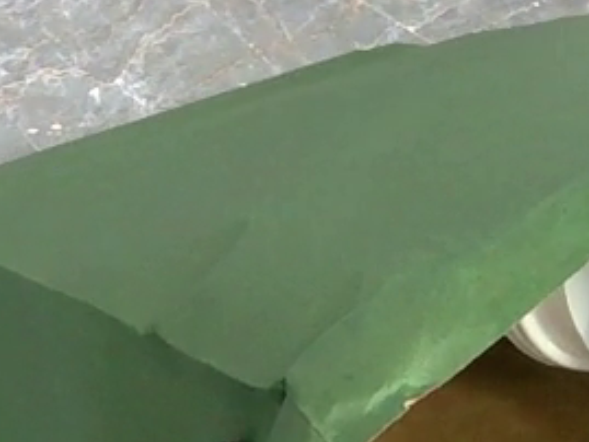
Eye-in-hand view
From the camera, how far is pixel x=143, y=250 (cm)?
About 16.9 cm from the camera.
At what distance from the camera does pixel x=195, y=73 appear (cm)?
That's 46.3 cm.
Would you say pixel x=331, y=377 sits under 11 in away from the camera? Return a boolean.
true
